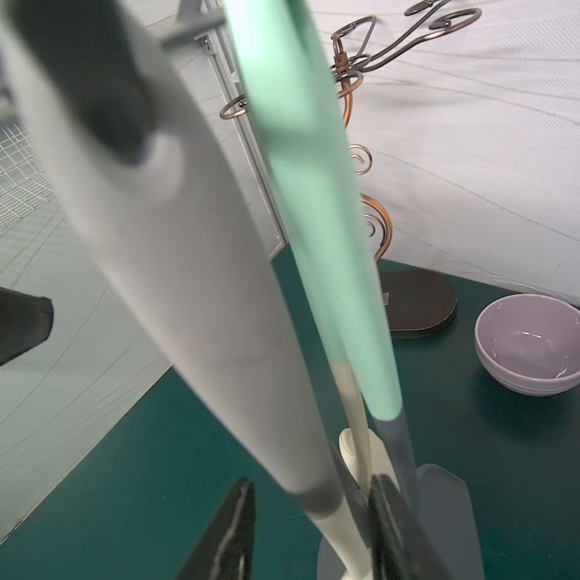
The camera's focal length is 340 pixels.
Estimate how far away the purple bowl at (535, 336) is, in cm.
40.7
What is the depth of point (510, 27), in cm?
34.0
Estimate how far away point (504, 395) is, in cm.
41.7
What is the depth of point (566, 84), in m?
0.342
